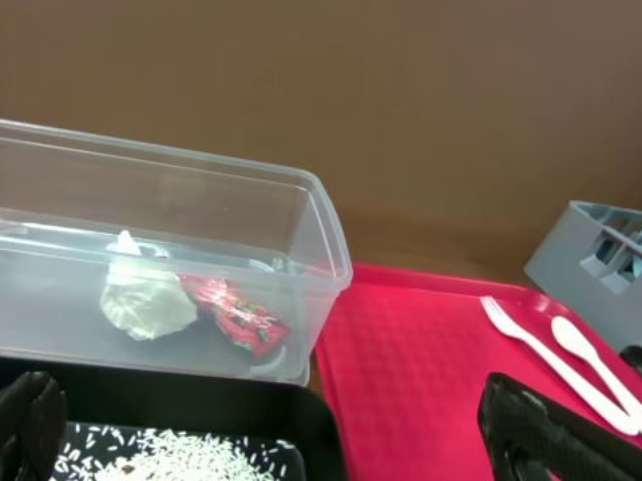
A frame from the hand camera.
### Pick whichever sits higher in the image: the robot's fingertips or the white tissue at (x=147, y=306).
The white tissue at (x=147, y=306).

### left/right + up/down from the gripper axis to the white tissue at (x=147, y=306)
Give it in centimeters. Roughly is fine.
Left: 8 cm, down: 8 cm.

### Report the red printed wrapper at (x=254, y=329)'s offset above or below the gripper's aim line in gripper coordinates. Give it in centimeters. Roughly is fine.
Down: 10 cm.

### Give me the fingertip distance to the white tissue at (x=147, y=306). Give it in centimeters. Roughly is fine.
Approx. 19 cm.

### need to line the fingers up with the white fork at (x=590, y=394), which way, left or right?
Right.

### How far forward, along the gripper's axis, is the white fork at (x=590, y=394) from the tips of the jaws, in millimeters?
Approx. 194 mm.

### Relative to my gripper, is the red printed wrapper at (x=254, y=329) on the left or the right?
Left.

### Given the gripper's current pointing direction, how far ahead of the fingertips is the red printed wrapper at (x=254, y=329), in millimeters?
Approx. 157 mm.

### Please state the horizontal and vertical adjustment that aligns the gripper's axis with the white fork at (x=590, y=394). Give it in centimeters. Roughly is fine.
Right: 26 cm, down: 20 cm.

